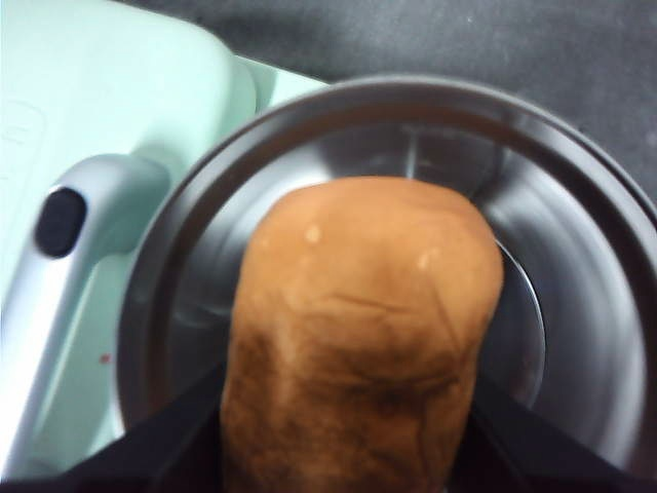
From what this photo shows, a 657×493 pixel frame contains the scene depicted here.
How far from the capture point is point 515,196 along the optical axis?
12.3cm

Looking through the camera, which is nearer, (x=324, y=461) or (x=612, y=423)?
(x=324, y=461)

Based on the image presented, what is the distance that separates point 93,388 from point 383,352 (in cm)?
15.1

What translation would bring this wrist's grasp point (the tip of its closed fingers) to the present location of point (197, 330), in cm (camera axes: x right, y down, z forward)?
(-4.1, -0.5, 1.0)

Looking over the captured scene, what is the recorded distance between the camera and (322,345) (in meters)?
0.071

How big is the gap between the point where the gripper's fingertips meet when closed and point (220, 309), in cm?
3.8

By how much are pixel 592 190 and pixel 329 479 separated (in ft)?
0.290

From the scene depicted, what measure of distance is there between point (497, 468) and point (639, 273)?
0.070 meters

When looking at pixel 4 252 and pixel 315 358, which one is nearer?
pixel 315 358

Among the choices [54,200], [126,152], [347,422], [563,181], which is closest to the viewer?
[347,422]

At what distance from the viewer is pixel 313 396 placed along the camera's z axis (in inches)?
2.79

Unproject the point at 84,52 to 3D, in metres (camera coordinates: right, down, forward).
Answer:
(-0.098, -0.075, 0.181)

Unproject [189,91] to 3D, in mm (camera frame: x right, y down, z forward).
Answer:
(-53, -55, 168)

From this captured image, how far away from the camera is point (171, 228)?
128 millimetres

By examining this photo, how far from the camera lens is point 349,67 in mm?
272

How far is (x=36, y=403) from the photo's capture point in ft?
0.507

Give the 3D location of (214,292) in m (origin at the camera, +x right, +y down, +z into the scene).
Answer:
(-0.036, 0.014, 0.134)

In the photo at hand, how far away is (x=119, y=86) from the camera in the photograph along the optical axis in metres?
0.175

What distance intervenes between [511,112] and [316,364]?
0.257ft

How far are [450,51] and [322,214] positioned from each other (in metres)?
0.222

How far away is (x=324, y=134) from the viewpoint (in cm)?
12.6

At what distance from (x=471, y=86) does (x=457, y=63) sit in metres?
0.166

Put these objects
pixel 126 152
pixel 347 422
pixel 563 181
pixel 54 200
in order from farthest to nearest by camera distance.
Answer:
pixel 126 152 > pixel 54 200 > pixel 563 181 > pixel 347 422

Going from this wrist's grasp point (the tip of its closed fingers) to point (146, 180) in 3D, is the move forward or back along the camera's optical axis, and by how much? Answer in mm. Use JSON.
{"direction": "forward", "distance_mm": 34}

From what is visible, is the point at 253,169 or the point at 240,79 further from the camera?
the point at 240,79

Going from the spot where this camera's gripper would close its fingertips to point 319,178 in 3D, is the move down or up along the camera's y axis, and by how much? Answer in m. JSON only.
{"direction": "up", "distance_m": 0.049}

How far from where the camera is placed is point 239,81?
0.171 m
